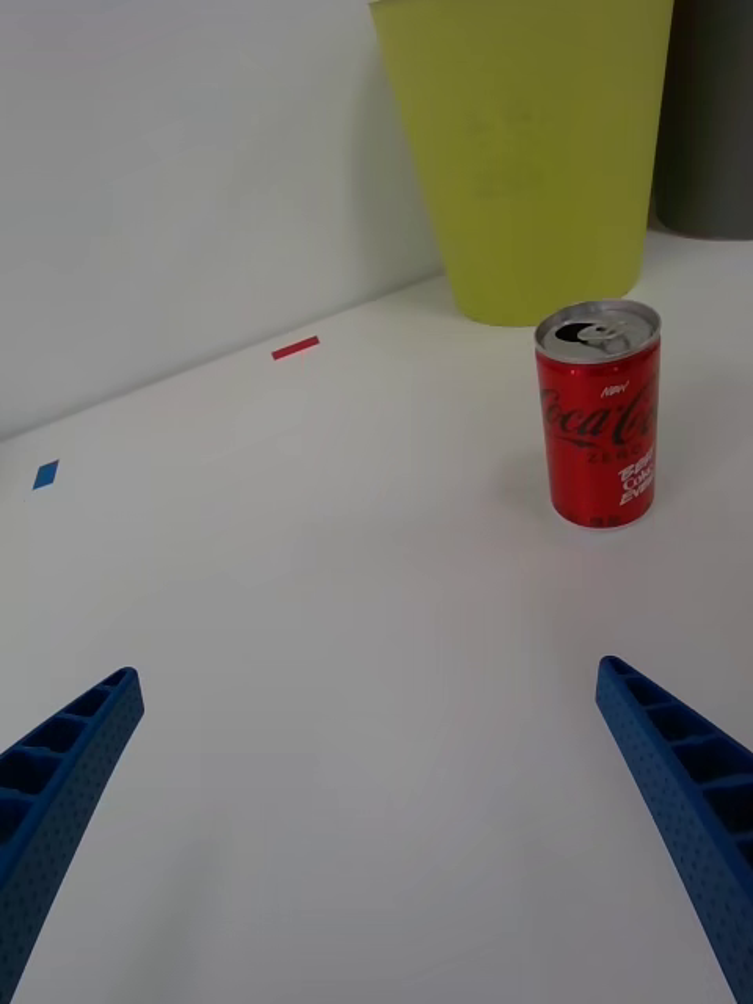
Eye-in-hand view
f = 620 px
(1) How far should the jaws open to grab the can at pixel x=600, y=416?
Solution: 49 millimeters
